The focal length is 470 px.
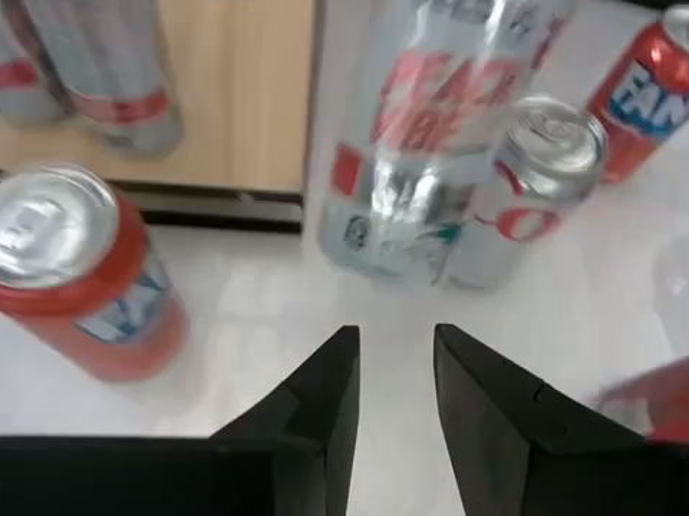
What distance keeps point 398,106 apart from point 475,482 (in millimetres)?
102

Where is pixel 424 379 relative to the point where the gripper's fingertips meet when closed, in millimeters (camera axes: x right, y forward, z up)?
(38, 179, -55)

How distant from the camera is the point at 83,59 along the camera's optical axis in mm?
221

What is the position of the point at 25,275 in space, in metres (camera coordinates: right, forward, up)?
(-0.110, 0.160, -0.006)

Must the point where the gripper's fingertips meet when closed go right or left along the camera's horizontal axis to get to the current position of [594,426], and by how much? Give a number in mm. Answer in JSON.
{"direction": "right", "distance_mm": 22}

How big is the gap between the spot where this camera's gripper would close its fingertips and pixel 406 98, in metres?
0.072

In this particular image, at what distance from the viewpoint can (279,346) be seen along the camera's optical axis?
28.7cm

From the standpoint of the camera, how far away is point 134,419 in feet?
0.839

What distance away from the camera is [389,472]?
0.849ft

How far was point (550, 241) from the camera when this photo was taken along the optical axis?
1.153ft

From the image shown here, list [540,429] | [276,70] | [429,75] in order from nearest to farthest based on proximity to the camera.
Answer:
[540,429] → [429,75] → [276,70]

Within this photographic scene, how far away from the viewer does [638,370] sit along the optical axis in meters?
0.309

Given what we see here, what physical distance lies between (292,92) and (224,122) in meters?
0.055

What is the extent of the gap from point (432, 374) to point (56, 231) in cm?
21.7

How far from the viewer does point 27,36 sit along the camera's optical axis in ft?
0.798

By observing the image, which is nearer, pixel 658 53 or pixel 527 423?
pixel 527 423

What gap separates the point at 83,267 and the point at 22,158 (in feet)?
0.530

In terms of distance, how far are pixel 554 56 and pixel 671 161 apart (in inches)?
5.97

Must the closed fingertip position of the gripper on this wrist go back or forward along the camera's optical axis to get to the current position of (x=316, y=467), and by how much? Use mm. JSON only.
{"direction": "back", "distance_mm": 58}

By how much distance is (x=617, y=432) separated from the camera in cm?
5.9

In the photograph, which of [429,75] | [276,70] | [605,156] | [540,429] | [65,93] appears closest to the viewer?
[540,429]

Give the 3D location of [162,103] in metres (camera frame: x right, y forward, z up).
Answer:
(-0.103, 0.264, 0.087)

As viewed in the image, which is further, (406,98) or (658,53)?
(658,53)

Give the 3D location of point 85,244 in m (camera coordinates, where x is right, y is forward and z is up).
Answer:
(-0.093, 0.167, 0.005)

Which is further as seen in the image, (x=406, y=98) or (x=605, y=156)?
(x=605, y=156)

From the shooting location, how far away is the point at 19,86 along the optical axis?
0.852 feet

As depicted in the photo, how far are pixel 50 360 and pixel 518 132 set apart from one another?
0.285 metres
